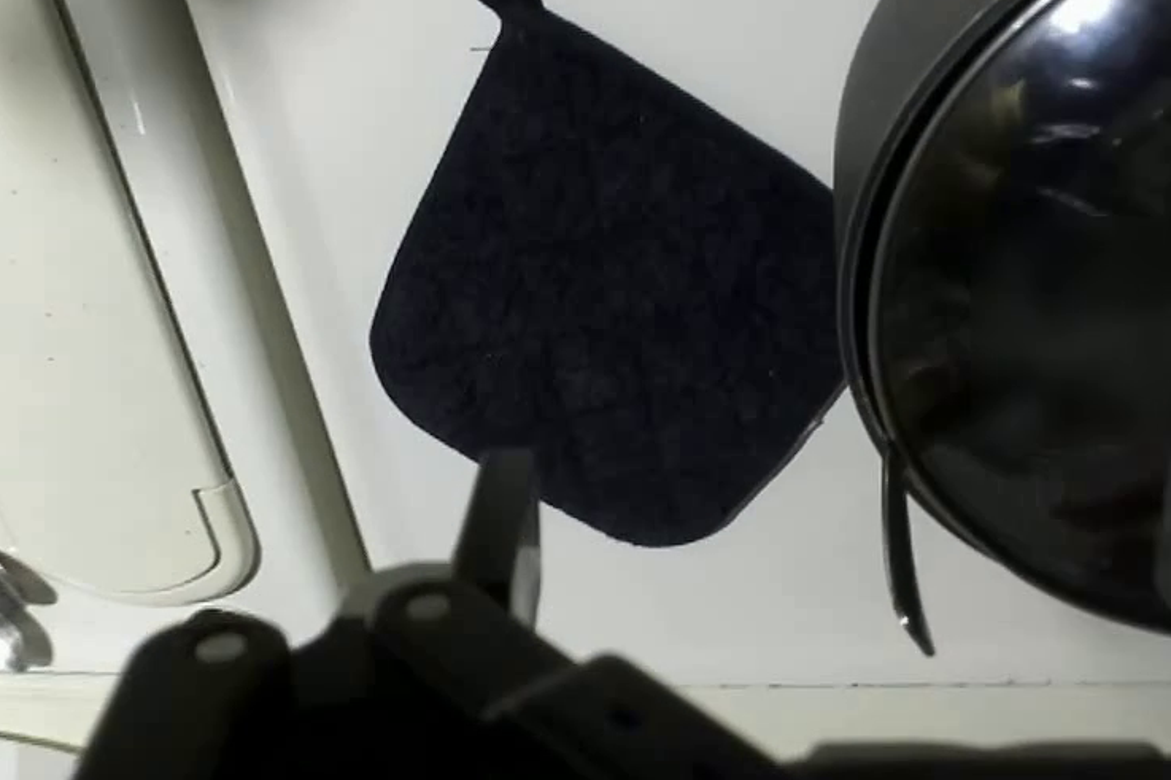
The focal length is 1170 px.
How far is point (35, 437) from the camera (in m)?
0.47
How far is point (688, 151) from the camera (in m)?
0.37
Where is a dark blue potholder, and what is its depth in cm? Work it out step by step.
Location: (629, 278)
Edges: (438, 167), (803, 442)
Size in the image = sqrt((803 - 438)^2 + (442 - 167)^2) = 457 px
Actual size: about 16.1 cm
Depth = focal length * actual size / size in the image = 1170 * 16.1 / 457 = 41.2 cm
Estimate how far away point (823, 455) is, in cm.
43.4
